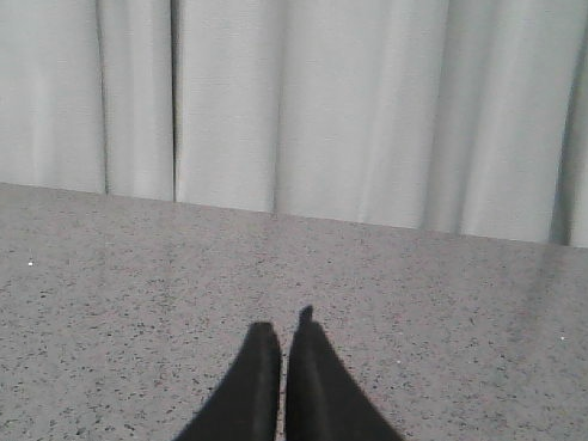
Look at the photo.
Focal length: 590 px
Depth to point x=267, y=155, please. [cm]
About 62.3 cm
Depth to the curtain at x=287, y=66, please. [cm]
About 61.7 cm
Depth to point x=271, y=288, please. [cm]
About 47.0 cm
